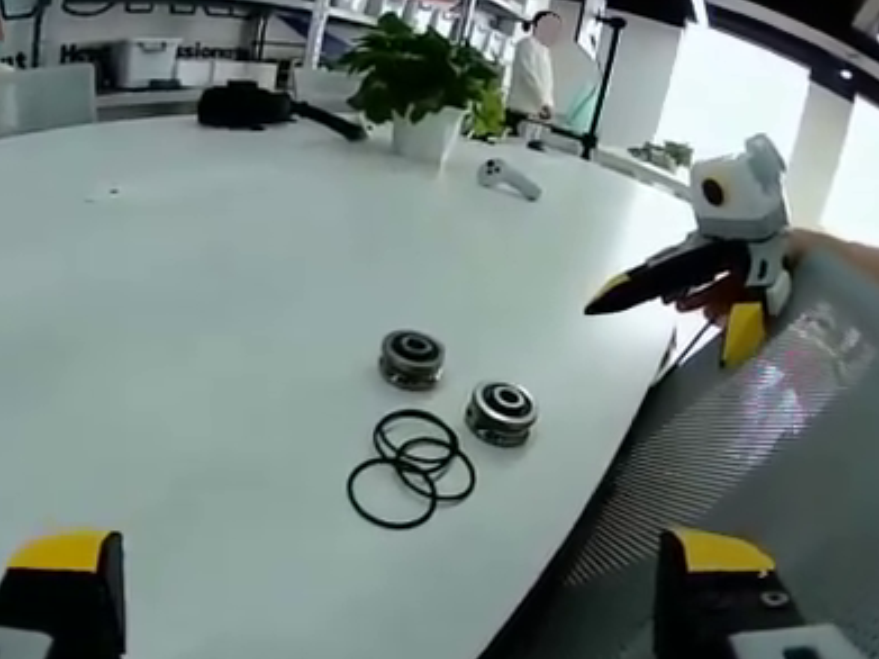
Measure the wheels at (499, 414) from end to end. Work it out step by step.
Real size ≈ 4.1 cm
Edge pixels: (466, 414), (536, 414)
Apparent size = 536 - 466 = 70 px
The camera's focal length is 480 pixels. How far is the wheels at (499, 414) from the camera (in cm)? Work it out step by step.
Distance from the camera = focal length * real size / apparent size = 480 * 4.1 / 70 = 28.1 cm
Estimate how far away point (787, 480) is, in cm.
18.3
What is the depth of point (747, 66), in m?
3.786
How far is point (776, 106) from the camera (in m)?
3.734
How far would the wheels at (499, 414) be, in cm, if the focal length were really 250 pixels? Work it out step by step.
Distance from the camera = focal length * real size / apparent size = 250 * 4.1 / 70 = 14.6 cm
